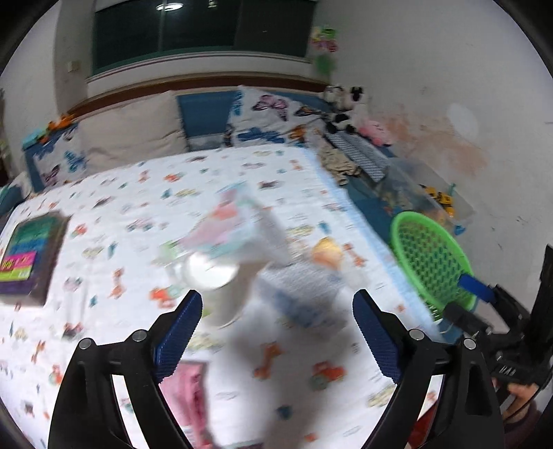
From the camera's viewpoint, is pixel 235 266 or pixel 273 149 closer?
pixel 235 266

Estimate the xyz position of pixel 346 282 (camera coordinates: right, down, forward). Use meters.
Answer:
(0.104, 0.070, 0.298)

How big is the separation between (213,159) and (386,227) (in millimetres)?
753

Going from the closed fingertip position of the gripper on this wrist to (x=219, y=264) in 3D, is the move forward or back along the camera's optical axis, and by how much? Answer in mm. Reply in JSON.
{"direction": "forward", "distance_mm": 65}

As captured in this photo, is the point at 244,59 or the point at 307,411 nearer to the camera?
the point at 307,411

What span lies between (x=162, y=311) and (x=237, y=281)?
4.84 inches

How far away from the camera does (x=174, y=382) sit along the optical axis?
17.3 centimetres

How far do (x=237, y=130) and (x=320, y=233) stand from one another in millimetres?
944

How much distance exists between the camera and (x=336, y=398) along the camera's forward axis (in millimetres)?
183

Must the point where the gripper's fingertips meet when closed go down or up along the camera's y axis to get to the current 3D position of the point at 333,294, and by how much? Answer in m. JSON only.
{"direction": "down", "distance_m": 0.027}

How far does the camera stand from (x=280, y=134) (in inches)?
43.41

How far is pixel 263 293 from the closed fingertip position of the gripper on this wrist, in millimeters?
125

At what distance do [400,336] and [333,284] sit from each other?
0.492ft

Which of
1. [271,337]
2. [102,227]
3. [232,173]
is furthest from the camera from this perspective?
[232,173]

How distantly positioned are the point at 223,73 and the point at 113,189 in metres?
1.501

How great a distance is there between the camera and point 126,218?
32.5cm

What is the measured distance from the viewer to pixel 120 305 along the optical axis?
0.221m

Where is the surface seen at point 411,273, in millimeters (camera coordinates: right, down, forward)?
(225, 64, 300)

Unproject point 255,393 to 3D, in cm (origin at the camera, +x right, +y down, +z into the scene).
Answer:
(-2.2, 17.1, 18.3)

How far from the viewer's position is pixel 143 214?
0.336 m

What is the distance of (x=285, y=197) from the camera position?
1.367 feet

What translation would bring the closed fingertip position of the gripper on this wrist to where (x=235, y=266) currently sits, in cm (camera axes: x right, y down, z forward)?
(-3.8, -0.6, 6.3)

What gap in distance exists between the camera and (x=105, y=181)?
395mm

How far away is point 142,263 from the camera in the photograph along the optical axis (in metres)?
0.271

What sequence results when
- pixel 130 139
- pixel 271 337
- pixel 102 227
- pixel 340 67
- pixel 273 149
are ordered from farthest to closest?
pixel 340 67
pixel 130 139
pixel 273 149
pixel 102 227
pixel 271 337

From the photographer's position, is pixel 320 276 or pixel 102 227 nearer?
pixel 320 276

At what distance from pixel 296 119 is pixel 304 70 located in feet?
3.403
